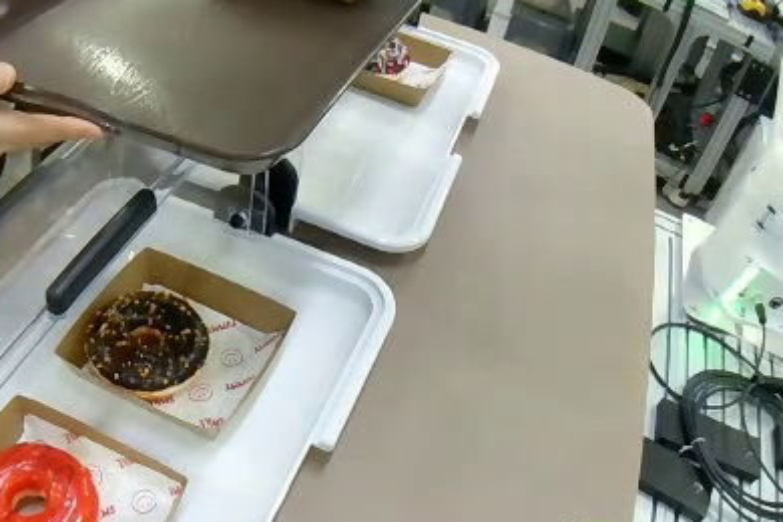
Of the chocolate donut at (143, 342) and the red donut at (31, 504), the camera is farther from the chocolate donut.
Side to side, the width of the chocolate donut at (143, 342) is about 9.2 cm.
